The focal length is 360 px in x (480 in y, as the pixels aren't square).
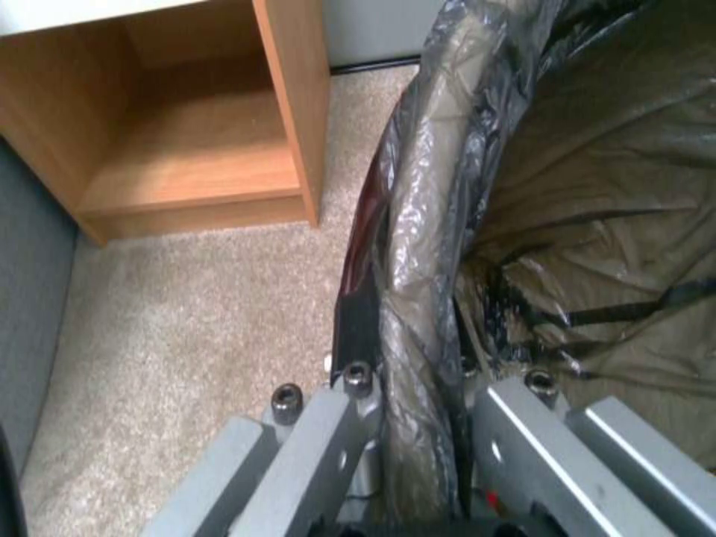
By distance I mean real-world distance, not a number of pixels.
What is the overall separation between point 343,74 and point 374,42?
0.261ft

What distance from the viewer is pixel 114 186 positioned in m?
0.595

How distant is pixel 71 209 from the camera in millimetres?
572

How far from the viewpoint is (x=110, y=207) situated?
0.577 meters

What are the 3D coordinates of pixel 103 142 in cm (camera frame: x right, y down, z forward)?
(-44.3, -16.7, 63.1)

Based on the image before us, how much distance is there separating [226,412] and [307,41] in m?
0.420

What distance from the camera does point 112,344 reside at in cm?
55.0

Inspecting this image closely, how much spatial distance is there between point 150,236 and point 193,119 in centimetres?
17.1

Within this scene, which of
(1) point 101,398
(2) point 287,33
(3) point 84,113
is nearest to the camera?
(2) point 287,33

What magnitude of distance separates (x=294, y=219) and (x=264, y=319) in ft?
0.463

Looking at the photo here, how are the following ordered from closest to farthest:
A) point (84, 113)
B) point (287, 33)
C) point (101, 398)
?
point (287, 33) < point (101, 398) < point (84, 113)

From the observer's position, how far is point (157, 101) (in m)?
0.686

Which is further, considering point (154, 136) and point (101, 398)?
point (154, 136)

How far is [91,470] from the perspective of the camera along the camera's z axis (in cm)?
47.0

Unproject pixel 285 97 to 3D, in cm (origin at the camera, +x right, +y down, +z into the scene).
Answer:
(-8.6, -15.4, 43.4)

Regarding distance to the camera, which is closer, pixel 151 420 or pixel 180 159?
pixel 151 420

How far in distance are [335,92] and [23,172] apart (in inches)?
20.37

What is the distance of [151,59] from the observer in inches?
28.74

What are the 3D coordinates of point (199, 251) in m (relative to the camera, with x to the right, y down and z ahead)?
(-0.264, -0.024, 0.609)

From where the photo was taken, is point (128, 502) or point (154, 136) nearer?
point (128, 502)

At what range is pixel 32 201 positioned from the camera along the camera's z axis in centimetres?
53.6

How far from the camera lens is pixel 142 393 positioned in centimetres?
50.8

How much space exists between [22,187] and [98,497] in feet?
1.152
